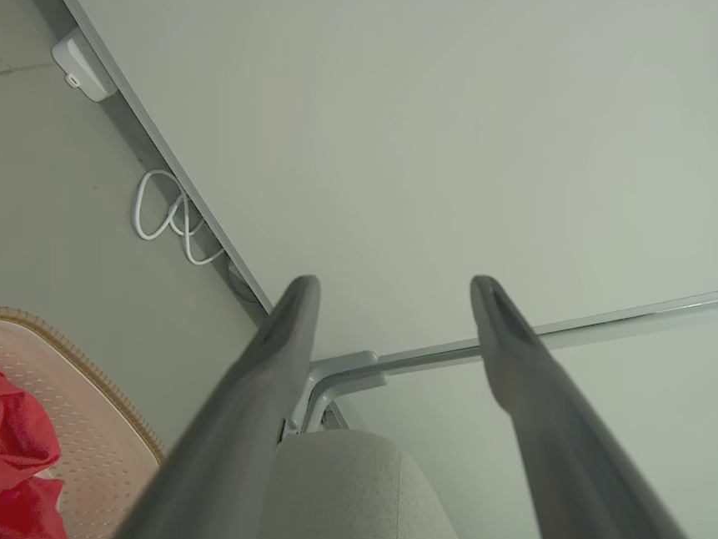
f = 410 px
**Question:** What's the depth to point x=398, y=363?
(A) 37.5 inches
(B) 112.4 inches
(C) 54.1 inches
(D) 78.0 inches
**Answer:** (A)

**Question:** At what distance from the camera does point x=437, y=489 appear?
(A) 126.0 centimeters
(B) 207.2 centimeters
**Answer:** (A)

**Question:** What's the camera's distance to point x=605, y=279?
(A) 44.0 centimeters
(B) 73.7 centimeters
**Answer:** (B)

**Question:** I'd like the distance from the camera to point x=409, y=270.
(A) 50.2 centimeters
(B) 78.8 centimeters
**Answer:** (B)

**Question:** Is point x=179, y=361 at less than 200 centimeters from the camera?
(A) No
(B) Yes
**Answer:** (B)

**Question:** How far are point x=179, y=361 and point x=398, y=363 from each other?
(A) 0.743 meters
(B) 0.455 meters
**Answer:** (B)

